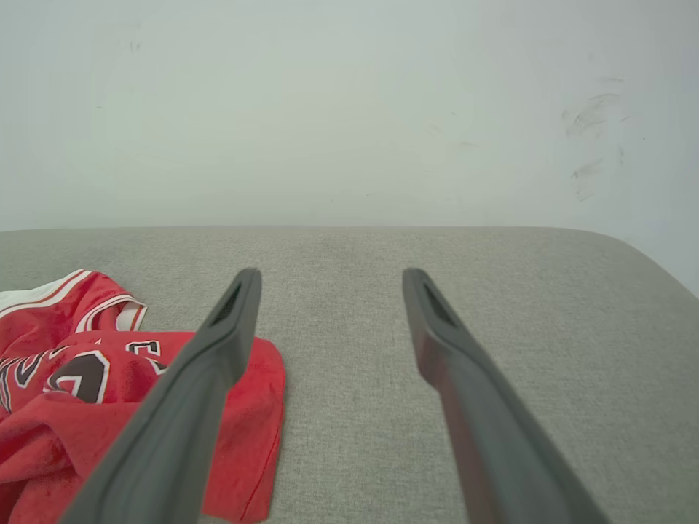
(1) Is pixel x=364, y=154 less than 40 cm away from where the picture was taken? True or false?
Solution: False
(2) Is pixel x=674, y=336 less than 20 cm away from where the picture was taken? True or false?
Solution: False
(3) Is pixel x=274, y=43 less than 40 cm away from where the picture was taken? True or false?
Solution: False
(4) Is pixel x=529, y=140 less than 20 cm away from where the picture was taken? True or false?
Solution: False
(5) Is pixel x=610, y=351 less than 17 cm away from where the picture was taken? True or false?
Solution: False
(6) Is pixel x=210, y=419 less than 20 cm away from where the picture was taken? True or false?
Solution: True
